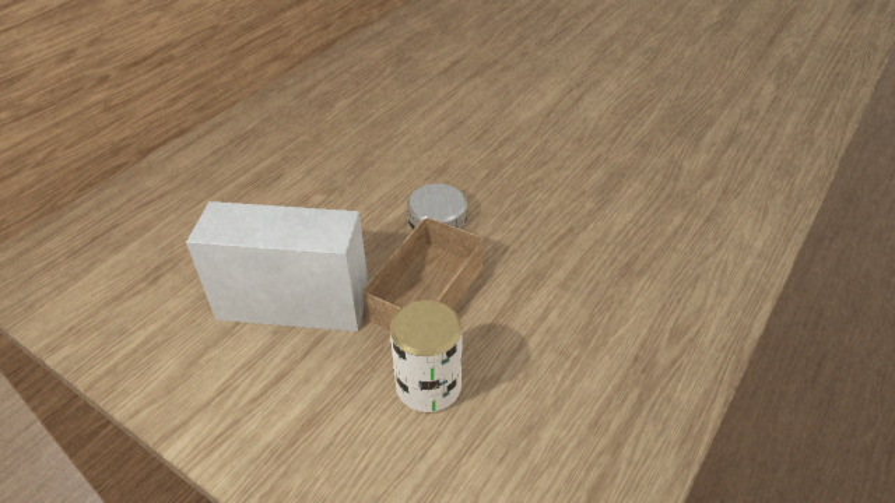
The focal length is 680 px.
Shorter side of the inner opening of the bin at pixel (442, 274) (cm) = 8.5
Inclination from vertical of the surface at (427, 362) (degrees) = 1
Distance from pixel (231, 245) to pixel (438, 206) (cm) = 30.4
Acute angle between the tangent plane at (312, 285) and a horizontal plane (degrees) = 90
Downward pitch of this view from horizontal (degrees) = 44
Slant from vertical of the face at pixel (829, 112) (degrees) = 90
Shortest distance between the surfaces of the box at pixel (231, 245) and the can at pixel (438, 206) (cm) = 11.9
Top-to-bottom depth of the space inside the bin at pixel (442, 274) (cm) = 4.8
